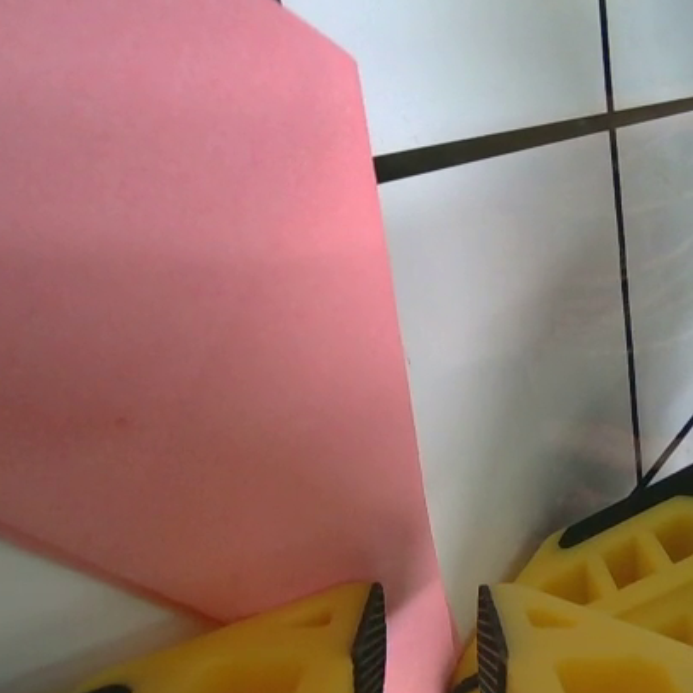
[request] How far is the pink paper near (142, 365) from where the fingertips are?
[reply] 5.1 centimeters
